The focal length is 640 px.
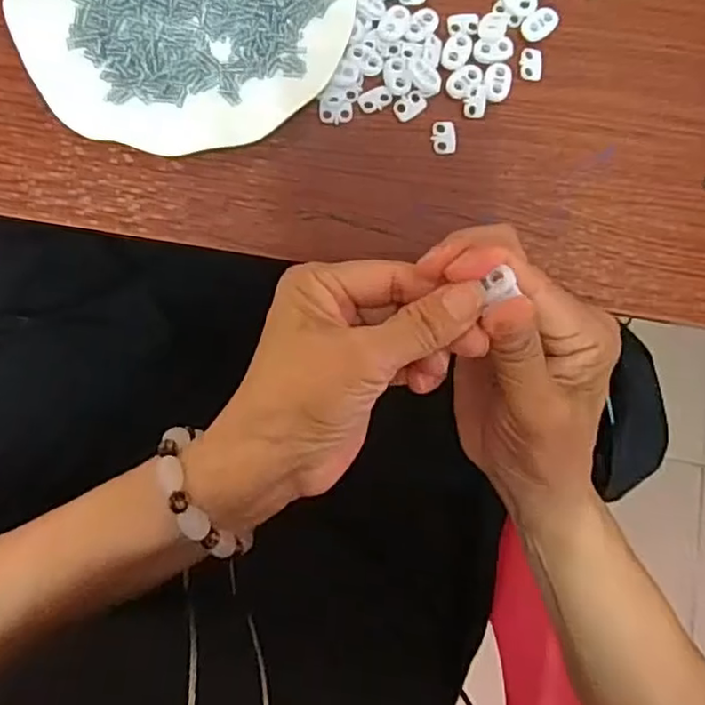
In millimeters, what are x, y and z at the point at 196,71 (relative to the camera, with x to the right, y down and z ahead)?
(-87, -156, 328)

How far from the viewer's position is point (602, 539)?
317 mm

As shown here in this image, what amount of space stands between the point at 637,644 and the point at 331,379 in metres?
0.204

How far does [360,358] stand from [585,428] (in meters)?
0.105

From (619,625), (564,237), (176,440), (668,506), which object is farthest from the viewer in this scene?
(668,506)

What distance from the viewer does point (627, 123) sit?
1.209ft

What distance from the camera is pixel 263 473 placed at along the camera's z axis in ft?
0.825

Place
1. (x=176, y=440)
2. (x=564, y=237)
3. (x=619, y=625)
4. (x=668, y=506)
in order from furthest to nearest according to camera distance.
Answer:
(x=668, y=506) > (x=564, y=237) > (x=619, y=625) > (x=176, y=440)

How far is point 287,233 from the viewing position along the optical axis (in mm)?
348

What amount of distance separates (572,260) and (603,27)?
0.141 m

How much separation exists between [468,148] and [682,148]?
0.124 meters

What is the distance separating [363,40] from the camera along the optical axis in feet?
1.121

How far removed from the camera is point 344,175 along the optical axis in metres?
0.349

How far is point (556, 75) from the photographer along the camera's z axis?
36.1cm

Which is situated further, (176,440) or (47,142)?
(47,142)

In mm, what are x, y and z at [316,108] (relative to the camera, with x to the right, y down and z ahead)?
(-21, -139, 343)

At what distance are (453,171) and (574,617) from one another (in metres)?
0.230

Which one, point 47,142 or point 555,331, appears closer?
point 555,331

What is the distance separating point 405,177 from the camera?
35.3 cm

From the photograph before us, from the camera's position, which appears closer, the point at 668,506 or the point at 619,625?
the point at 619,625

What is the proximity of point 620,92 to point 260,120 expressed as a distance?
21.0cm

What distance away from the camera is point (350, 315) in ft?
0.915

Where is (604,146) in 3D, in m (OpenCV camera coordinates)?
(0.142, -0.120, 0.366)
